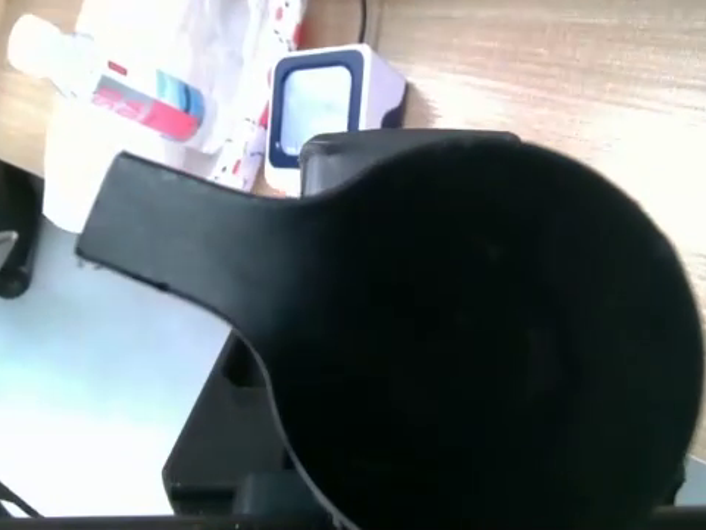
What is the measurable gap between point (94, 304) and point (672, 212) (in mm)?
1864

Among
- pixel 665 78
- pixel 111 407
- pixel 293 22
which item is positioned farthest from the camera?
pixel 111 407

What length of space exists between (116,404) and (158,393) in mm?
203

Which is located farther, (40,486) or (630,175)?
(40,486)

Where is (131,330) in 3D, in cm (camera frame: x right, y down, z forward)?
(-76.0, 22.5, 164.6)

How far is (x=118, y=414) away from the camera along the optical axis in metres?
1.615

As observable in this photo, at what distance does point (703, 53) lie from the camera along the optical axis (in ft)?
0.996

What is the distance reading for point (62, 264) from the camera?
6.192 ft

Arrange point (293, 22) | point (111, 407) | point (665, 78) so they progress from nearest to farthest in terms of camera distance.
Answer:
point (665, 78), point (293, 22), point (111, 407)

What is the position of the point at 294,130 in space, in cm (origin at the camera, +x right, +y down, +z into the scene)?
(-4.6, -10.6, 38.1)

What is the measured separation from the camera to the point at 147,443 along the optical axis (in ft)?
5.018

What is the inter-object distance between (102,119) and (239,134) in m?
0.137

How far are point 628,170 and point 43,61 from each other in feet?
1.353

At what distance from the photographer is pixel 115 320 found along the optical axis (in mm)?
1689

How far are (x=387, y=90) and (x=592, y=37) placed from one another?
5.71 inches

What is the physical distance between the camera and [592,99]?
1.088 ft

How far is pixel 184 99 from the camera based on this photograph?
0.435m

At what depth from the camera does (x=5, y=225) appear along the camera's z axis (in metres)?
1.839

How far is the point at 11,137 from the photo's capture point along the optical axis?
73.9 centimetres

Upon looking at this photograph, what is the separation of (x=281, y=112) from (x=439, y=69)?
0.430 ft

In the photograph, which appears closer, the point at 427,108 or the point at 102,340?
the point at 427,108

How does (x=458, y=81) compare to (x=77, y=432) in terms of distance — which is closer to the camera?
(x=458, y=81)

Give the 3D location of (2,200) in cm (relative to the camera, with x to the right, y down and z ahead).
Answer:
(-134.4, -24.6, 181.8)
